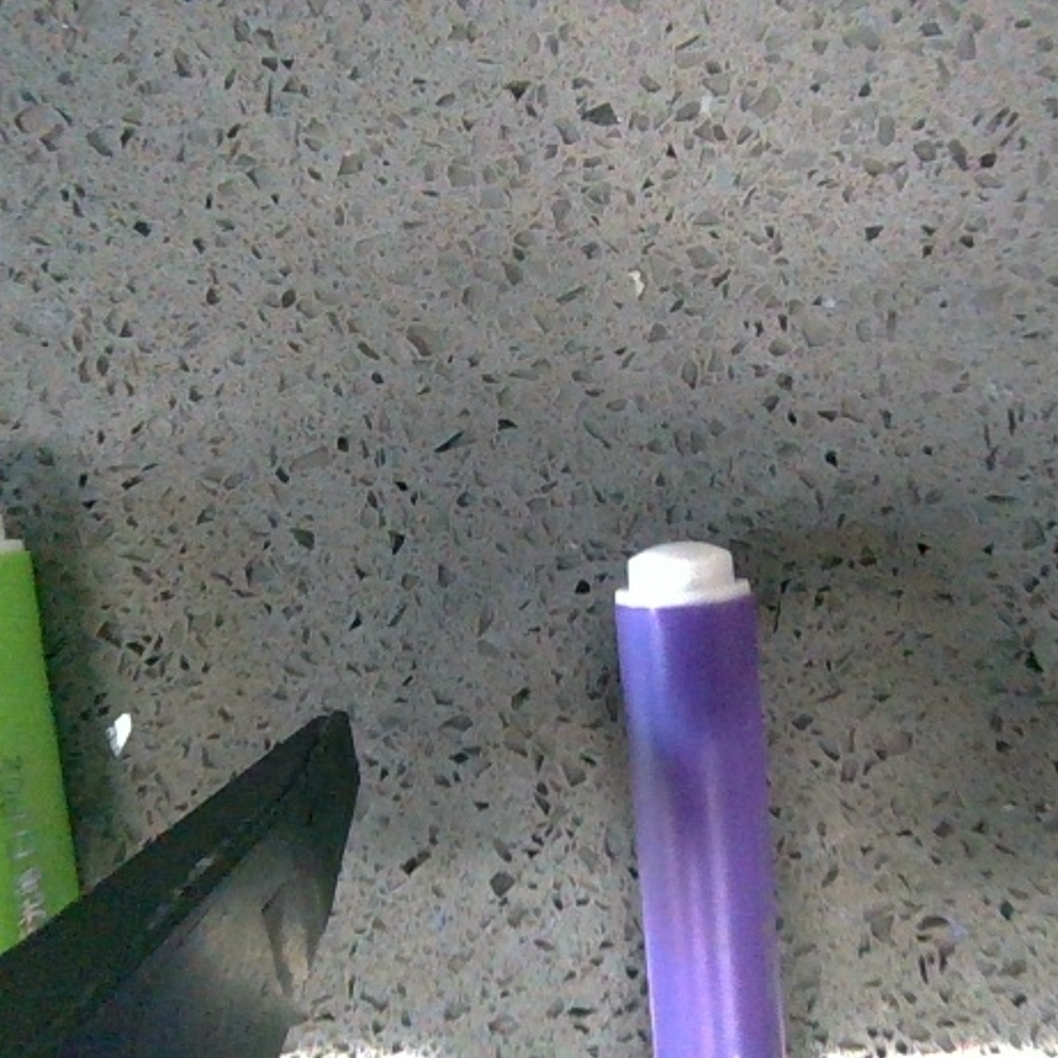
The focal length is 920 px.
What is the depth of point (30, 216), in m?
0.112
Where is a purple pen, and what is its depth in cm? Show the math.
Position in the image: (687, 616)
Edges: (637, 827), (768, 818)
Apparent size = sqrt((768 - 637)^2 + (827 - 818)^2) = 131 px
Physical size ≈ 1.5 cm
Distance = focal length * physical size / apparent size = 920 * 1.5 / 131 = 10.5 cm
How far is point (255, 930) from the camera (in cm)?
7.8
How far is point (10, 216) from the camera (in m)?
0.112
